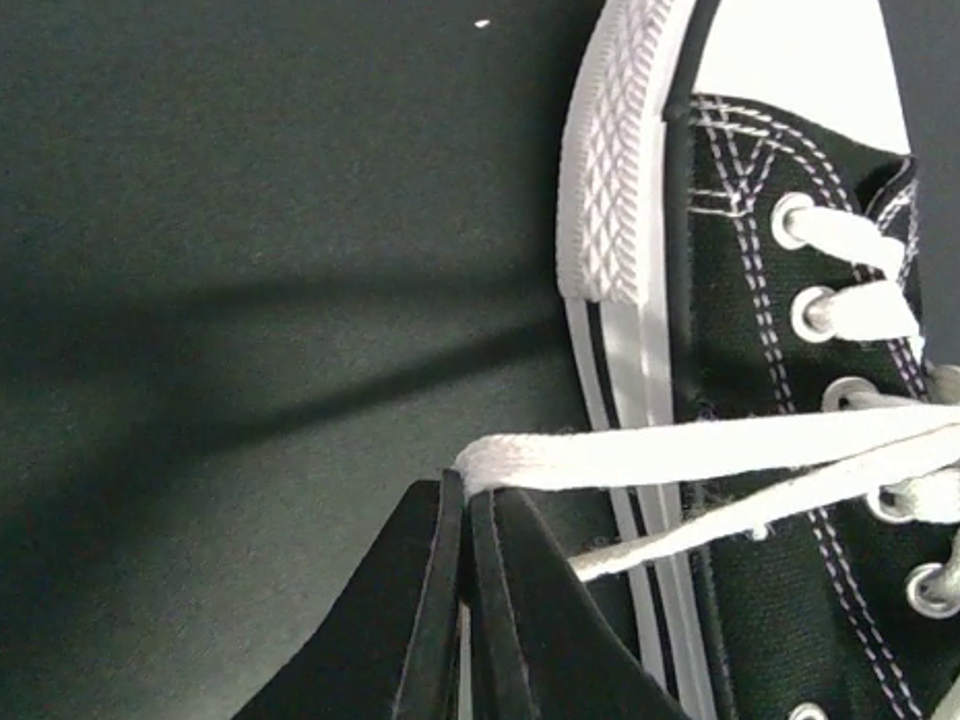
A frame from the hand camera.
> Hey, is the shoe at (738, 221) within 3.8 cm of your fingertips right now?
no
